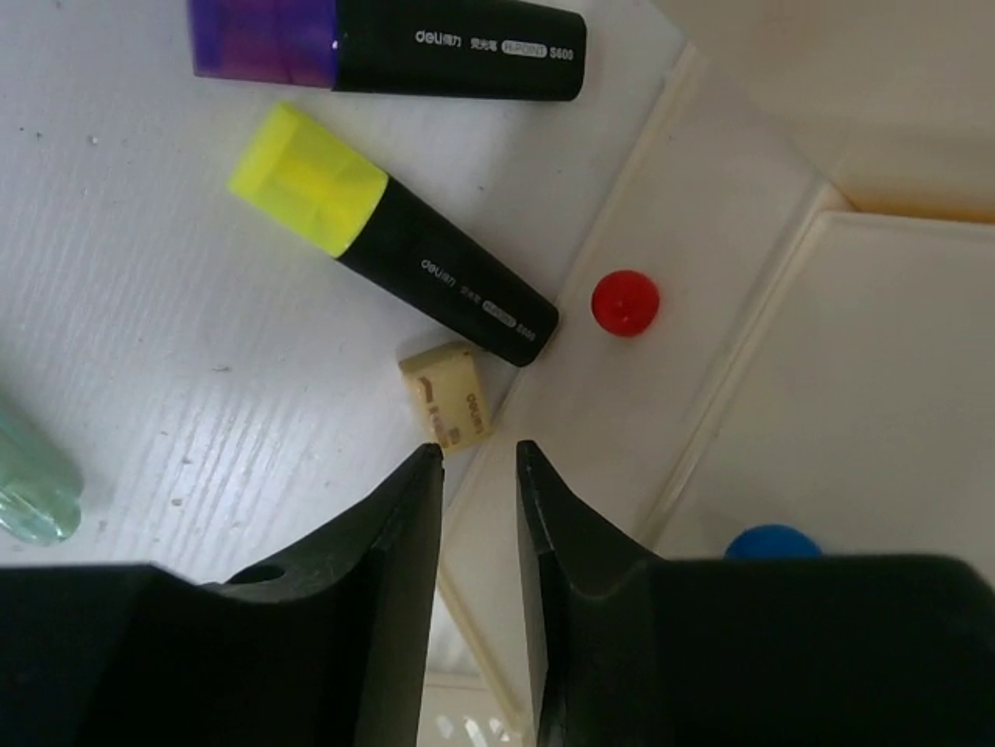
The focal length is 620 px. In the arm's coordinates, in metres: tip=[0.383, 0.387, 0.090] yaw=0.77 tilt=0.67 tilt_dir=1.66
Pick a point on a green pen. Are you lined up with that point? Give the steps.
Green pen: pixel (31, 484)
Where the gripper would land, going straight down: (411, 389)
Error right in the picture ≈ -0.100 m
Error up in the picture ≈ -0.006 m
Picture right, in the arm's axes = (cos(yaw), sin(yaw)) = (cos(0.77), sin(0.77)) = (0.718, 0.696)
Picture up, in the arm's axes = (-sin(yaw), cos(yaw)) = (-0.696, 0.718)
Move = error right · picture right + error up · picture up = -0.100 · (0.718, 0.696) + (-0.006) · (-0.696, 0.718) = (-0.068, -0.074) m
Target = tip + move = (0.383, 0.387) + (-0.068, -0.074) = (0.315, 0.313) m
Distance to move = √((-0.068)² + (-0.074)²) = 0.100 m
Lined up (within 0.02 m)? 0.100 ≥ 0.02, so no
